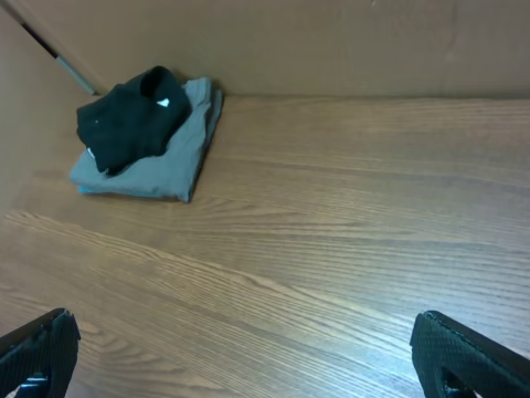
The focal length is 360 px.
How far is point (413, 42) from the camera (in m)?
0.530
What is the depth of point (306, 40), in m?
0.591
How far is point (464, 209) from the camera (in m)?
0.500
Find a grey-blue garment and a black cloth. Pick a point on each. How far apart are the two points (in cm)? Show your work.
Grey-blue garment: pixel (160, 176), depth ≈ 67.7 cm
Black cloth: pixel (128, 126), depth ≈ 69.4 cm
Difference in the image plane ≈ 11.8 cm
Depth difference = 69.4 − 67.7 = 1.7 cm
Straight-line distance = √(difference in the image plane² + depth difference²) = √(11.8² + 1.7²) = 11.9 cm
